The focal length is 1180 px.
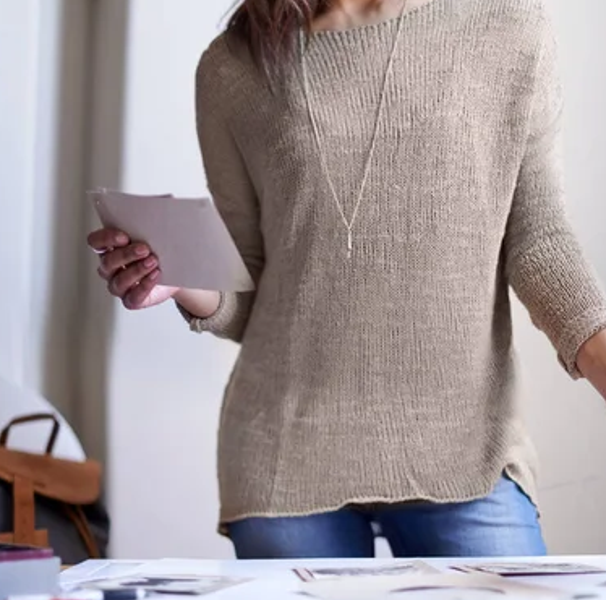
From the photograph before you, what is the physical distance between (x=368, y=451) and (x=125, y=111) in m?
1.08

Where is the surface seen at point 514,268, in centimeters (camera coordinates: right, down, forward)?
(22, -3, 121)

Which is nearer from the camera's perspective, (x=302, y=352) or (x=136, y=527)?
(x=302, y=352)

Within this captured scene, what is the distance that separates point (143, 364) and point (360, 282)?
2.95ft

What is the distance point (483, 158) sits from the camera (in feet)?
3.92

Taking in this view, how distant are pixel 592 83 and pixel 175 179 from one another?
731 millimetres

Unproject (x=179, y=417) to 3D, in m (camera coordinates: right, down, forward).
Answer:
(-0.21, 0.20, 2.00)

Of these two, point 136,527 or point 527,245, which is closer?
point 527,245

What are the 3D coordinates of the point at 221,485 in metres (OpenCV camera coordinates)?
(-0.09, 0.19, 1.24)

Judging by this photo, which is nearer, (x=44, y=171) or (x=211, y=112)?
(x=211, y=112)

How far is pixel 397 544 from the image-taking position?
1.19m

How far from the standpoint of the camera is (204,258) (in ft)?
3.47

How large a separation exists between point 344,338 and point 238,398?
0.14m

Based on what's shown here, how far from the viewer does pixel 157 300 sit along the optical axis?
123cm

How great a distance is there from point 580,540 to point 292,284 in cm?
97

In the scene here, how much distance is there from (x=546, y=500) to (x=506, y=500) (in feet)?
2.76

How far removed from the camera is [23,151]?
197 centimetres

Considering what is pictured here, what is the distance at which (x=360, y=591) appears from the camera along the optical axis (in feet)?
2.48

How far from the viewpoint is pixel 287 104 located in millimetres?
1251

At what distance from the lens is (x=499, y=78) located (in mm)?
1218

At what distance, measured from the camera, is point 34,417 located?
175 centimetres
